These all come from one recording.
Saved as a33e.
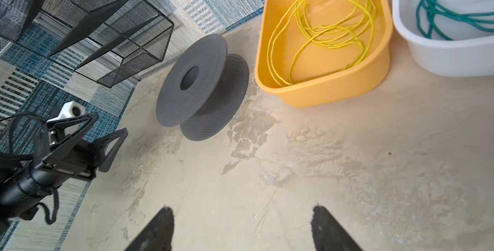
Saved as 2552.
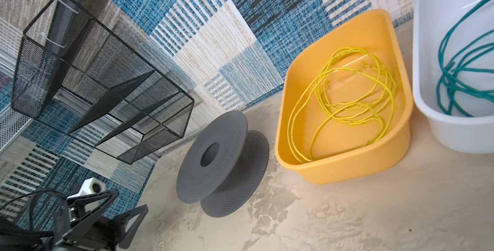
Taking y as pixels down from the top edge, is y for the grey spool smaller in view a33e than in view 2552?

Yes.

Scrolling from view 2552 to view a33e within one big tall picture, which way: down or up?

Down.

